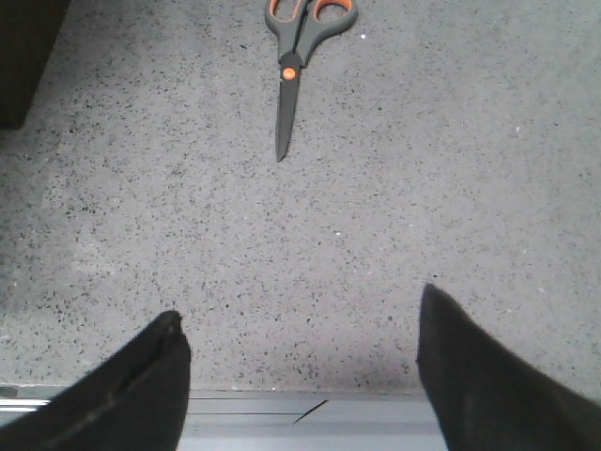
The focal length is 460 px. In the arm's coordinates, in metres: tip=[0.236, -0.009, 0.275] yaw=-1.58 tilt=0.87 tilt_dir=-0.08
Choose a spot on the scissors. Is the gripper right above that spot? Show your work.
Scissors: at (299, 33)
Where the gripper would land: (286, 415)
Gap right in the picture ≈ 0.010 m
Gap up in the picture ≈ 0.299 m
Picture right, in the arm's axes = (cos(yaw), sin(yaw)) = (cos(-1.58), sin(-1.58)) = (-0.009, -1.000)
Picture up, in the arm's axes = (-sin(yaw), cos(yaw)) = (1.000, -0.009)
Move = gap right × picture right + gap up × picture up = 0.010 × (-0.009, -1.000) + 0.299 × (1.000, -0.009) = (0.299, -0.013) m
Goal = tip + move = (0.236, -0.009) + (0.299, -0.013) = (0.535, -0.022) m
Length of the move = √(0.299² + (-0.013)²) = 0.299 m
Lined up (within 0.02 m)? 0.299 ≥ 0.02, so no
